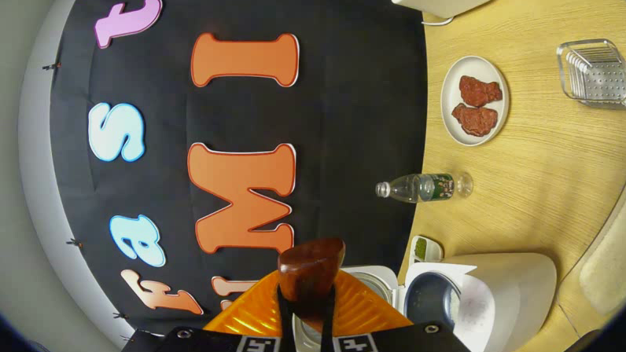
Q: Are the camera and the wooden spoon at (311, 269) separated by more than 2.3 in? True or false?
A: True
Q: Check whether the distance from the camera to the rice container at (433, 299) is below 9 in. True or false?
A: False
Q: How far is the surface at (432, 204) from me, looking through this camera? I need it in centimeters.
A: 66.5 cm
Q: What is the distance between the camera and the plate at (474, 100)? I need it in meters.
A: 0.437 m
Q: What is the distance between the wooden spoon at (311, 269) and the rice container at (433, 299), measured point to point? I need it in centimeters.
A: 48.9 cm
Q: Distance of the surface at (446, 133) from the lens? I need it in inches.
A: 23.0 in
